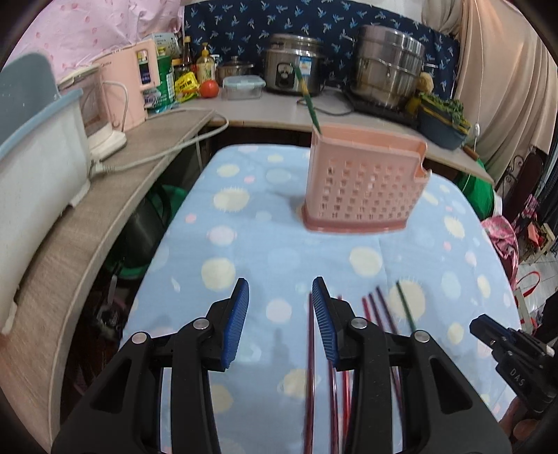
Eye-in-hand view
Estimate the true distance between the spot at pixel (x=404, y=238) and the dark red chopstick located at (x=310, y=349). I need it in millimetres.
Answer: Around 237 mm.
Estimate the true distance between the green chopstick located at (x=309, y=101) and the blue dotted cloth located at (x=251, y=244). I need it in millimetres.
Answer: Around 205 mm.
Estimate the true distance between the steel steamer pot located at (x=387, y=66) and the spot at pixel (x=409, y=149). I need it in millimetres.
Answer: Around 500 mm.
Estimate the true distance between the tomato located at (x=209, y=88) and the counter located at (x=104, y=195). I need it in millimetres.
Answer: Around 614 mm.
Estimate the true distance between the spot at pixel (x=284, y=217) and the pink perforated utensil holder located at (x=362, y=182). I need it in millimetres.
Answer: Around 136 mm.
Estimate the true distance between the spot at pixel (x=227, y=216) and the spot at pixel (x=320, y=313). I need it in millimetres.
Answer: Around 264 mm.
